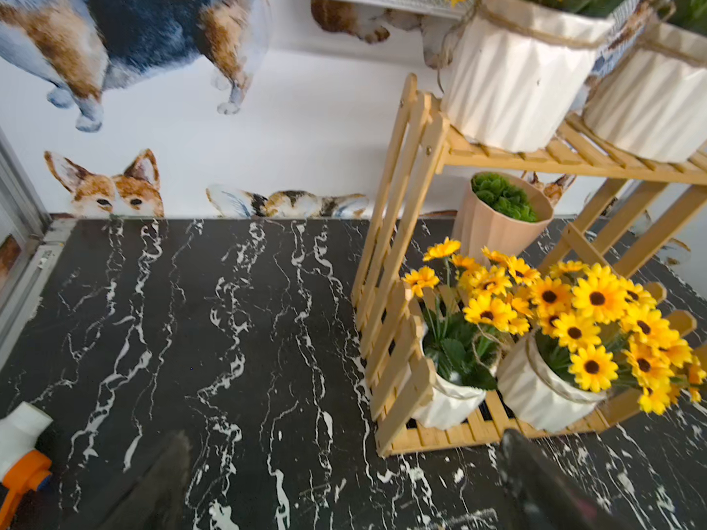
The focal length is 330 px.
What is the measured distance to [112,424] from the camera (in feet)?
1.071

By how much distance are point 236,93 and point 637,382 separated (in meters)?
0.546

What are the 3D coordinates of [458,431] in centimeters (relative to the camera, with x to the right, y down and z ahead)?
(11.5, 17.2, 36.5)

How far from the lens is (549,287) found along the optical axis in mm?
318

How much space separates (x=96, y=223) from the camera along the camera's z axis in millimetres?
492

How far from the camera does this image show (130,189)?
19.87 inches

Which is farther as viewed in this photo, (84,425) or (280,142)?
(280,142)

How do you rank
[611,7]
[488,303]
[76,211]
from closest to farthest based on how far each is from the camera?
[611,7] → [488,303] → [76,211]

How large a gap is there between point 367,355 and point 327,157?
0.312m

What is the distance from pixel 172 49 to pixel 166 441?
46.7 centimetres

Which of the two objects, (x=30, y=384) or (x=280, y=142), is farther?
(x=280, y=142)

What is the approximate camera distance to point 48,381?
1.118 feet

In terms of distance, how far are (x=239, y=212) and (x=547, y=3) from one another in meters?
0.505

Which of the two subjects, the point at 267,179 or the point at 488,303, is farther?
the point at 267,179

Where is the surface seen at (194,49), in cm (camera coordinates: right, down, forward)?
(-20.0, -25.4, 40.4)

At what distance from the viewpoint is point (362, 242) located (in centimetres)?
57.5

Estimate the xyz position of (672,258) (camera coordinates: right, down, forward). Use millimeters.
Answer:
(702, -13, 740)

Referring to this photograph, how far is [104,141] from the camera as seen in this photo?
1.474 ft

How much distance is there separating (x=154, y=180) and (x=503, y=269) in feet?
1.672

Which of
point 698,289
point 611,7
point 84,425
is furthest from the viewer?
point 698,289

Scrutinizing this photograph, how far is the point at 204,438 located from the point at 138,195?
379mm

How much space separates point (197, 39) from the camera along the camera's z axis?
15.71 inches

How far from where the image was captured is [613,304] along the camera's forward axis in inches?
10.77
